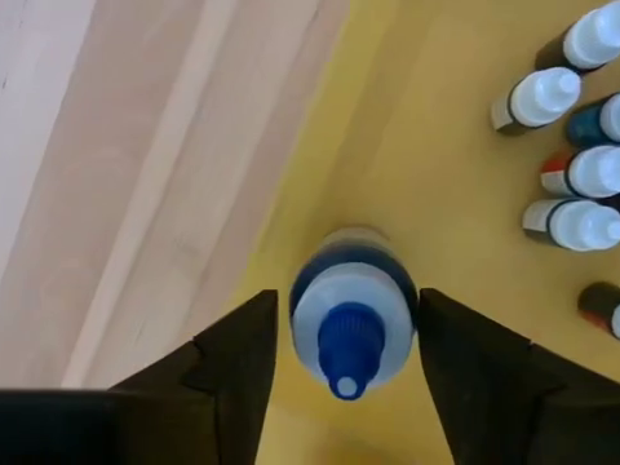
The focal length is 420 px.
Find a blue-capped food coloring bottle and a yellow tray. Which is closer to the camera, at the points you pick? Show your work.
Blue-capped food coloring bottle: at (350, 317), depth ≈ 8.3 cm
Yellow tray: at (438, 194), depth ≈ 18.6 cm
Compare the depths: 8.3 < 18.6
Closer: blue-capped food coloring bottle
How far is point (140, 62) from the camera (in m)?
0.191
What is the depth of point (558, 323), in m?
0.186
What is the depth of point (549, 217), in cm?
15.3
